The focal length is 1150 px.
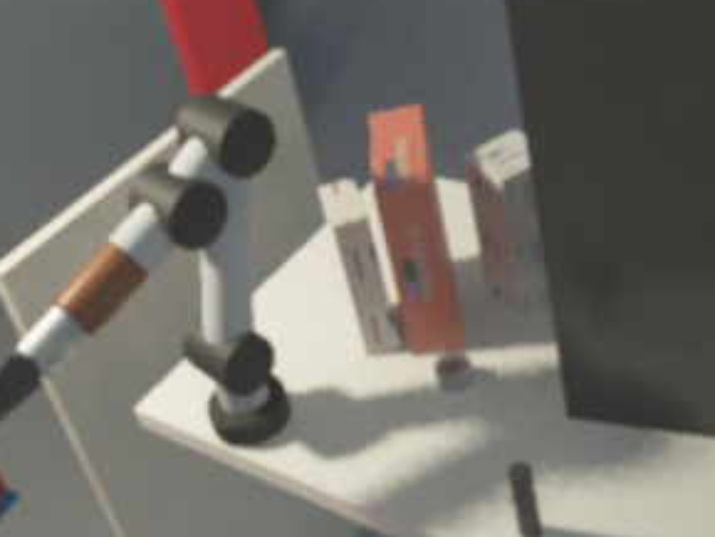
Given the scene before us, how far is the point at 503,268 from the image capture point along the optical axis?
129.3 centimetres

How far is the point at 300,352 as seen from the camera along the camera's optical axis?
133.8 centimetres

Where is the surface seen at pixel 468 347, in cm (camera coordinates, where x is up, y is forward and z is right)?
(-8.7, 128.6, 12.2)

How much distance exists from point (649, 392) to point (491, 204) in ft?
0.864

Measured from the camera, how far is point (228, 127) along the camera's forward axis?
105.8 cm

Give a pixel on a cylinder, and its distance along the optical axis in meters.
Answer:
[525,501], 1.029 meters

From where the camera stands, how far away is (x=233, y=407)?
1218 millimetres

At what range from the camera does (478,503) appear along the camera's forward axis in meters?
1.108

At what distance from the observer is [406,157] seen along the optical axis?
3.941 feet

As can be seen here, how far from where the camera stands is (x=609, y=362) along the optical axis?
3.624ft

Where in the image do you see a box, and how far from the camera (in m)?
(508, 223), 1.230 m

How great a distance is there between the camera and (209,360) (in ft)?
3.855

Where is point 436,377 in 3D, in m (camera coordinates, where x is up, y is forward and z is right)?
(-0.115, 1.237, 0.083)
